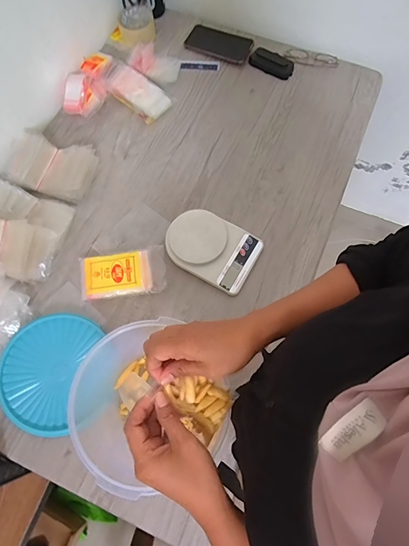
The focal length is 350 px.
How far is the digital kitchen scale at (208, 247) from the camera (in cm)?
70.6
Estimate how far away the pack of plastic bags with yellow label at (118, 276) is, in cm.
69.9
